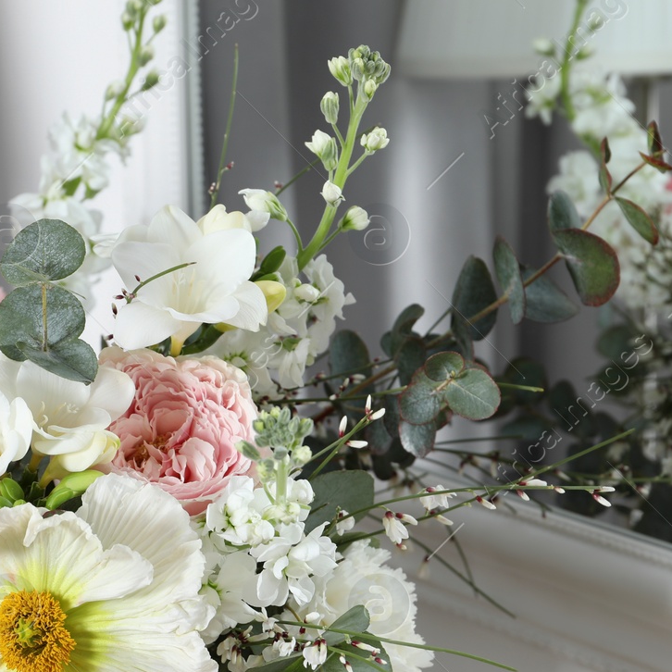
Is the separation between the green foliage at (45, 330) and the camera under 40 inches?
(A) Yes
(B) No
=> (A) Yes
What's the depth of the yellow flower center at (33, 634) in this frame?
(A) 10.6 inches
(B) 6.0 inches
(C) 18.7 inches
=> (C) 18.7 inches
What is the depth value of the spot at (273, 528)?
(A) 10.7 inches
(B) 18.6 inches
(C) 32.4 inches
=> (B) 18.6 inches
